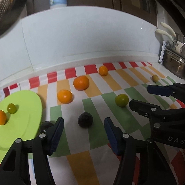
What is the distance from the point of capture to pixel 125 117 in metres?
0.164

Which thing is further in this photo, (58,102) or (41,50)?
(41,50)

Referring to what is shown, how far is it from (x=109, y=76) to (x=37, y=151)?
276 mm

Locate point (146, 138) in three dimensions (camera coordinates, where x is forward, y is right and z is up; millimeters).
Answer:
(125, 104, -83)

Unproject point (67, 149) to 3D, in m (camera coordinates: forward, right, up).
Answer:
(0.116, -0.039, -0.093)

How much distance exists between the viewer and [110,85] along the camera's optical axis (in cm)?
24.5

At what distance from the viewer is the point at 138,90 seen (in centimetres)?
23.2

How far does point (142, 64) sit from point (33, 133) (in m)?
0.490

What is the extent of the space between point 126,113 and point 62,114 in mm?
135

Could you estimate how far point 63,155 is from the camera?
0.107m

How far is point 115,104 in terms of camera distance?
0.192m

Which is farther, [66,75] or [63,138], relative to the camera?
[66,75]

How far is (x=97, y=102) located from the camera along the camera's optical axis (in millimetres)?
197

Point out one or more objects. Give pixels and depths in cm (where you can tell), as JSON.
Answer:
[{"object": "table", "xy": [96, 136], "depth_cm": 13.6}, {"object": "dark fruit", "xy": [85, 119], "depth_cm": 14.0}, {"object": "steel pot", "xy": [176, 66]}, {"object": "green plate", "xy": [18, 136]}]

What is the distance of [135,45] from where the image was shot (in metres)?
0.347

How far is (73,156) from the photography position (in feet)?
0.351

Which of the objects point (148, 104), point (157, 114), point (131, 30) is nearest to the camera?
point (157, 114)

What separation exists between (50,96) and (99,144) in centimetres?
16.8
